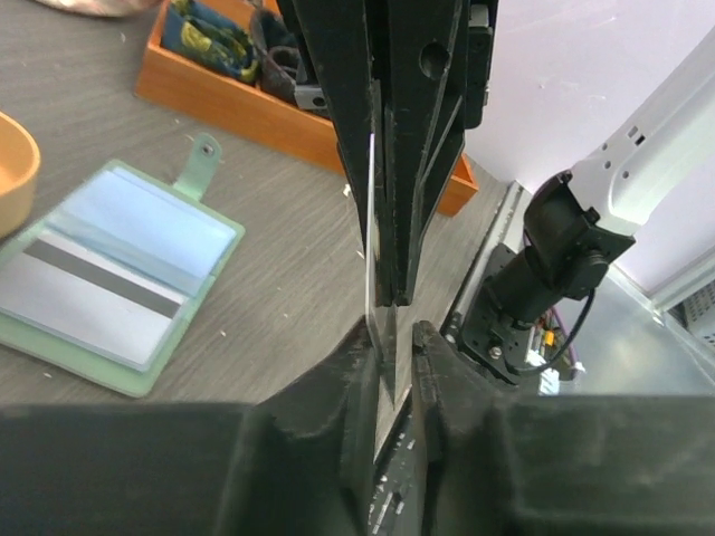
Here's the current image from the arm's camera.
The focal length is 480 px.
Need depth of pixel x=655, y=147 from the camera. Answer in inches. Roughly is fine. 13
Compute the norm of the vector from pixel x=475, y=299 to pixel x=277, y=180. Answer in inches. Roughly is fine. 9
Say how far pixel x=199, y=146 is from pixel x=597, y=28. Answer in inches. Roughly is fine. 21
